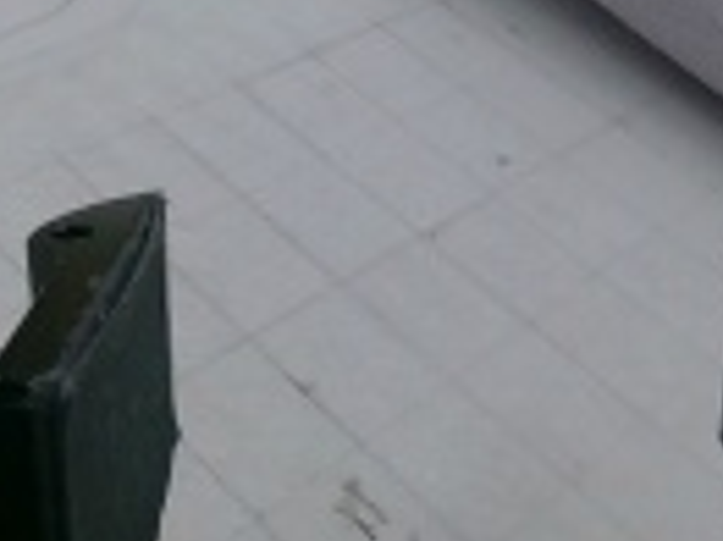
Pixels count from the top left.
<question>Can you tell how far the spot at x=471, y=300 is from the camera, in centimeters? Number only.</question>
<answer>20</answer>
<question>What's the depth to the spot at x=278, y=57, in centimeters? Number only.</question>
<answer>23</answer>
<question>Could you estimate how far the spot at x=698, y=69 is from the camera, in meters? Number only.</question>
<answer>0.25</answer>
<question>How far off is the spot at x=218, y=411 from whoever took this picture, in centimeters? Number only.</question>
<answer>17</answer>
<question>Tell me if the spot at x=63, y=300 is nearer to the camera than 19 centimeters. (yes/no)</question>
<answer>yes</answer>
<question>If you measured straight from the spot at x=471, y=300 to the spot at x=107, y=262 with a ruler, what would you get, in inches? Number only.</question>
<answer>4</answer>
